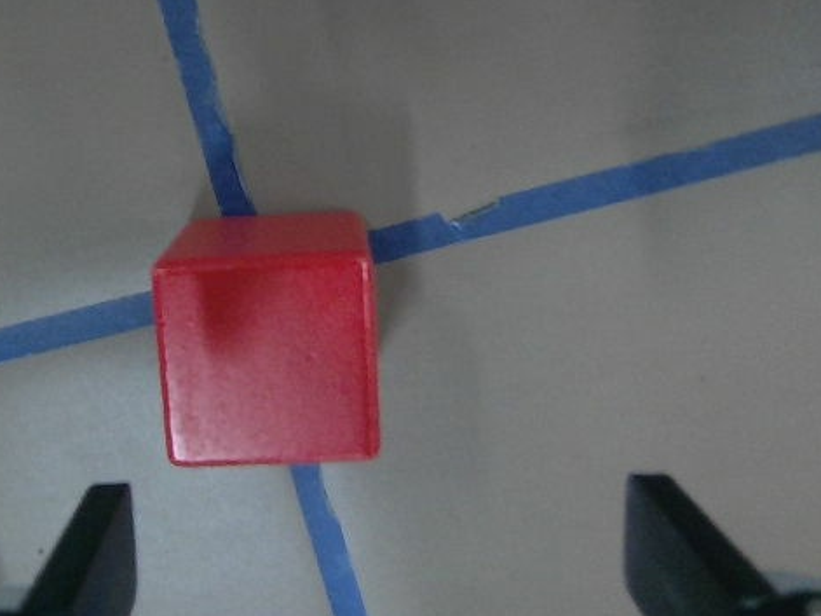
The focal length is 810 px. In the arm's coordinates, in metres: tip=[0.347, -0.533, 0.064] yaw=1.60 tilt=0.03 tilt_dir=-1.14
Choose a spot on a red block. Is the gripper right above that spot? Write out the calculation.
Red block: pixel (265, 299)
Spot straight below the gripper: (370, 451)
Gap right in the image ≈ -0.023 m
Gap up in the image ≈ 0.036 m
Image right, in the arm's axes = (cos(yaw), sin(yaw)) = (cos(1.60), sin(1.60)) = (-0.029, 1.000)
Image up, in the arm's axes = (-sin(yaw), cos(yaw)) = (-1.000, -0.029)
Move = gap right × image right + gap up × image up = -0.023 × (-0.029, 1.000) + 0.036 × (-1.000, -0.029) = (-0.035, -0.024) m
Goal = tip + move = (0.347, -0.533) + (-0.035, -0.024) = (0.312, -0.557) m
Length of the move = √((-0.035)² + (-0.024)²) = 0.042 m
Lined up (within 0.02 m)? 0.042 ≥ 0.02, so no
